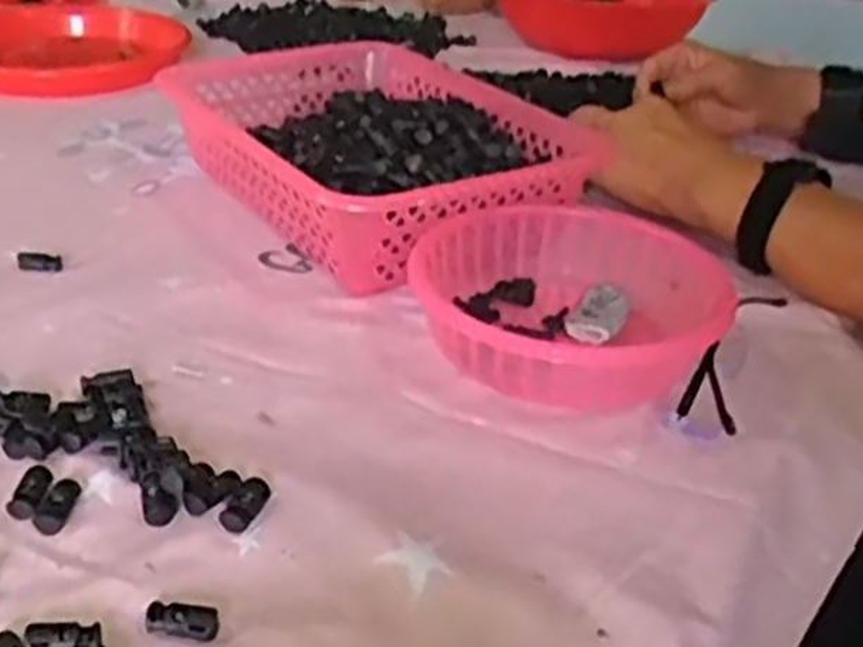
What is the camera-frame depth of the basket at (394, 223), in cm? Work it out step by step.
Opposite edges: (157, 76), (602, 160)
Actual size across the line of sight: about 32.6 cm
Size in pixels = sqrt((602 - 157)^2 + (160 - 76)^2) = 453 px
Focal length: about 1050 px
Distance from the camera = focal length * actual size / size in pixels = 1050 * 32.6 / 453 = 75.6 cm
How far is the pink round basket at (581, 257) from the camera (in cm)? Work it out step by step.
Opposite edges: (406, 272), (734, 323)
Actual size across the line of sight: about 18.6 cm
Size in pixels = sqrt((734 - 406)^2 + (323 - 272)^2) = 332 px
Distance from the camera = focal length * actual size / size in pixels = 1050 * 18.6 / 332 = 58.8 cm
